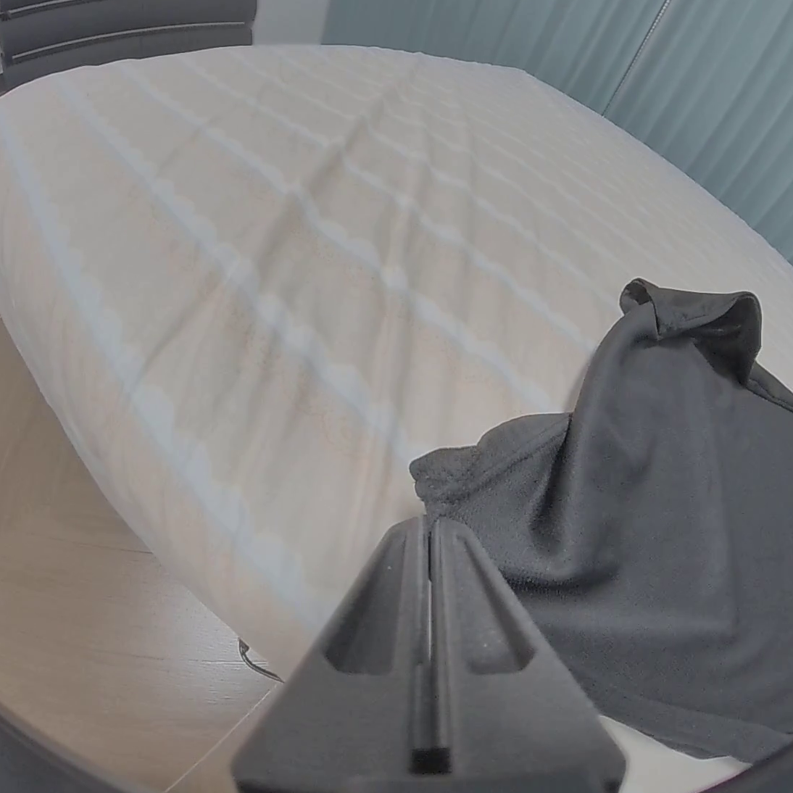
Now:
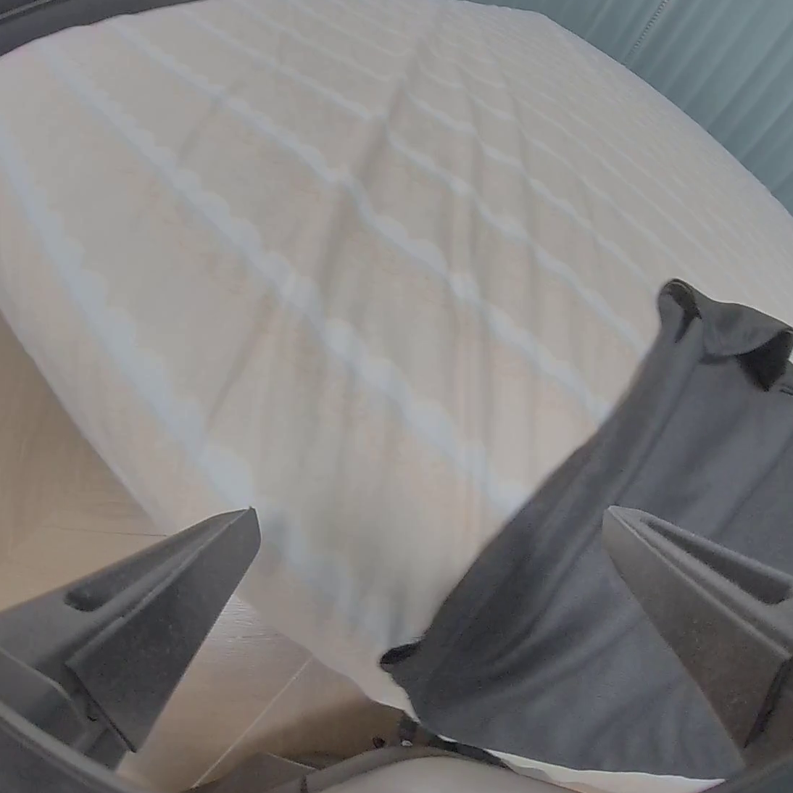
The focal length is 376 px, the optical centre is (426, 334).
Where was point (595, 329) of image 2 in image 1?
[527, 320]
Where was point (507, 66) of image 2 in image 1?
[473, 109]
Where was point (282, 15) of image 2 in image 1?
[267, 65]
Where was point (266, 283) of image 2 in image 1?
[214, 264]
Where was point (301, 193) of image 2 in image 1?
[257, 200]
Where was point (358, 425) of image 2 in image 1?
[274, 378]
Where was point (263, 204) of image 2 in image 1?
[223, 207]
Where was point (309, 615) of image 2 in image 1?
[207, 552]
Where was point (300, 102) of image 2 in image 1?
[270, 133]
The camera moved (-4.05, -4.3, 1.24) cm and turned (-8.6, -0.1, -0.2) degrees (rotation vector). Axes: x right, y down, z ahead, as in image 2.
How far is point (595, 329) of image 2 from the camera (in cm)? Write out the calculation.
In image 1: (527, 320)
Lens distortion: too large to triangulate
Depth: about 23.1 cm
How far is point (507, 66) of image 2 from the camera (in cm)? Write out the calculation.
In image 1: (473, 109)
Lens distortion: too large to triangulate
Depth: about 46.5 cm
